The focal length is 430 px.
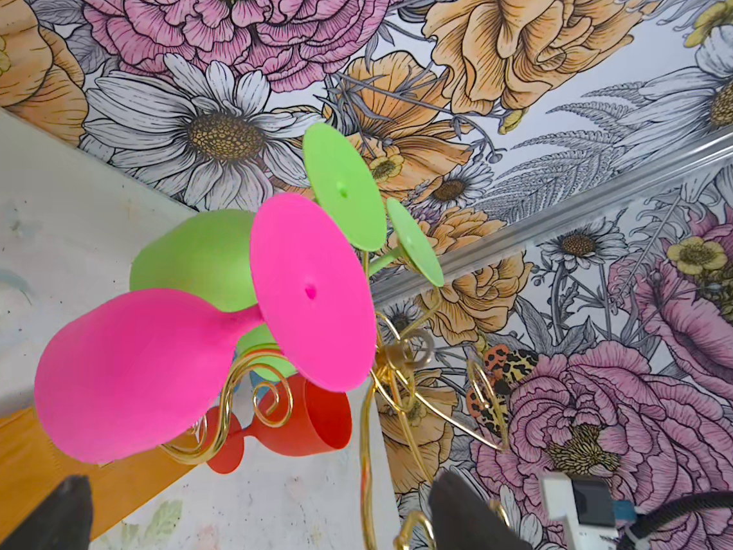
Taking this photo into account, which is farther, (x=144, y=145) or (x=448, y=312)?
(x=448, y=312)

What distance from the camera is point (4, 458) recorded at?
0.296 m

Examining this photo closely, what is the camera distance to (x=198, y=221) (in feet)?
0.876

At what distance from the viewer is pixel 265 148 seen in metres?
0.593

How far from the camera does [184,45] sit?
43.6cm

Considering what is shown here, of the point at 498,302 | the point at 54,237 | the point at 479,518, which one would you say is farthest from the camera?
the point at 498,302

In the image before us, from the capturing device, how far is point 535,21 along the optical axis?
0.549m

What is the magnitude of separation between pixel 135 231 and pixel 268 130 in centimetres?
21.9

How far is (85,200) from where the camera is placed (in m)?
0.463

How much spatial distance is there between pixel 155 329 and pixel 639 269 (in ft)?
2.757

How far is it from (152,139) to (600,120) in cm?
65.0

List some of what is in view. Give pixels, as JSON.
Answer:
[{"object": "pink wine glass", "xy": [143, 377]}]

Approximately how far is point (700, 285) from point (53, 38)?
943 mm

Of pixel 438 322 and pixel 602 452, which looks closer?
pixel 602 452

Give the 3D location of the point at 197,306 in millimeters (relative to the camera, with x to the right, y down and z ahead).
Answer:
(-83, 14, 200)

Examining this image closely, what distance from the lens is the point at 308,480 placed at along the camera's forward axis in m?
0.645

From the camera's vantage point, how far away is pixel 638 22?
0.594m

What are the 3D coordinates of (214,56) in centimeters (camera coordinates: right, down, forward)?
(-17.2, -23.2, 45.7)
